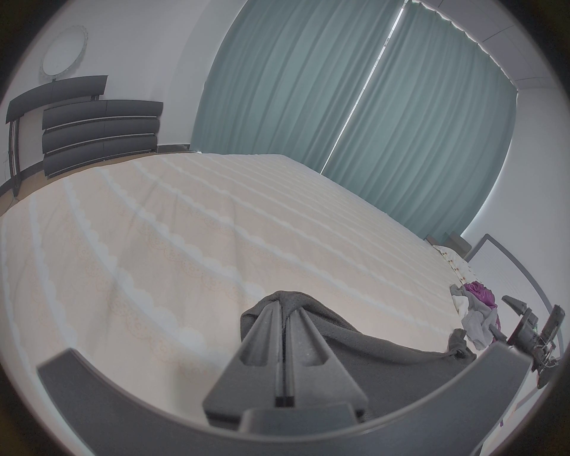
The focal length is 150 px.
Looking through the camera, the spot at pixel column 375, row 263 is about 13 inches away.
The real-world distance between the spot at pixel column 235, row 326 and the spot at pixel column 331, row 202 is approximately 21 inches.
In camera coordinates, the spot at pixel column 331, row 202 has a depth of 22 inches.
